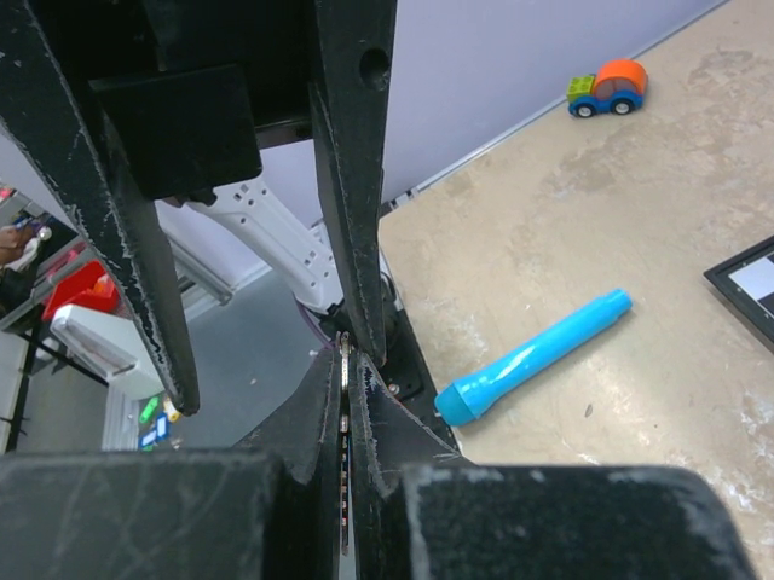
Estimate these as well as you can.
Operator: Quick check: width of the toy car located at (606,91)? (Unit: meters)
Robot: approximately 0.06 meters
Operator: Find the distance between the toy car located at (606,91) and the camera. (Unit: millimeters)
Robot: approximately 703 millimeters
